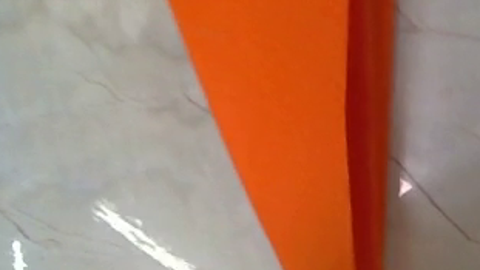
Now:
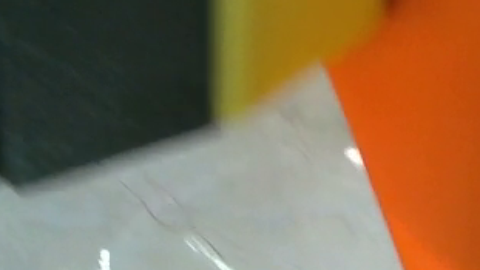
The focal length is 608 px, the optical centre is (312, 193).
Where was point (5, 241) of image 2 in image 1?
out of view
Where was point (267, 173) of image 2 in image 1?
[69, 124]
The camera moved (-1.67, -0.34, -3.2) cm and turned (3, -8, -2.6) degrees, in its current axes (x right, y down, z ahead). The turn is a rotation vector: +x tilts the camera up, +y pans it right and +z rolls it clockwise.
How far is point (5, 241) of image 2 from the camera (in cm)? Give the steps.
Match in image 1: out of view, so can't triangulate
Depth: about 23.9 cm
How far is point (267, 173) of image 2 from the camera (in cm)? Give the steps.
Match in image 1: (69, 124)
Lens distortion: small
With the camera's turn undone = (69, 124) rotated by (-3, 8, 2.6) degrees = (166, 150)
Disparity in x = 166 - 267 = -101 px
Pixels from centre = 166 - 312 = -146 px
Depth = (focal length * move right - pixels from centre * move ahead) / disparity = (608 * (-1.67) - (-146) * (-3.2)) / (-101) = (-1015.36 - 467.2) / (-101) = -1482.56 / (-101) = 14.7 cm
